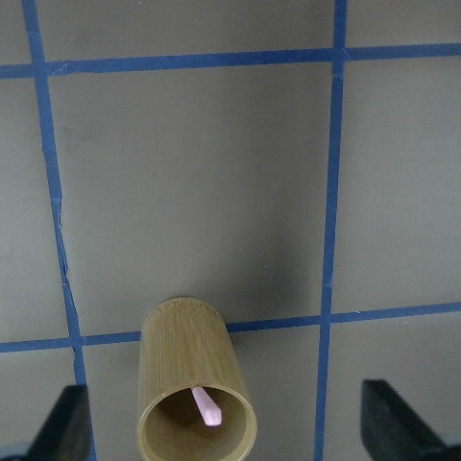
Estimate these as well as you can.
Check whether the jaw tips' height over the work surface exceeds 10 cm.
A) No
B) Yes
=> B
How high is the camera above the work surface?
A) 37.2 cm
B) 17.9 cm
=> A
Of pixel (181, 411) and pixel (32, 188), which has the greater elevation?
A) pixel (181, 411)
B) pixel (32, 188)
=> A
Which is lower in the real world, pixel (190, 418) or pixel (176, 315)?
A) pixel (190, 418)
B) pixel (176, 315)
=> B
